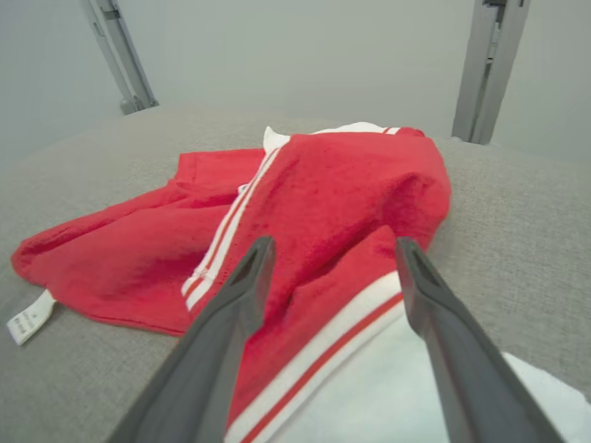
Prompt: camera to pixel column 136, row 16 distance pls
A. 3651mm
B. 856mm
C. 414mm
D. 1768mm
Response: B.

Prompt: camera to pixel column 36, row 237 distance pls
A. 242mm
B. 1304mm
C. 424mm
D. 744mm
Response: A.

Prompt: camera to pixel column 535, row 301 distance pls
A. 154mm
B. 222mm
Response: A.

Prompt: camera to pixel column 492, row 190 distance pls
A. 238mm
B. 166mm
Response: A.

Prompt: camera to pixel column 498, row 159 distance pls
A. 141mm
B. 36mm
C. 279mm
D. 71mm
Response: C.

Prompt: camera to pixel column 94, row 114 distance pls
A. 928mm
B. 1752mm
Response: A.

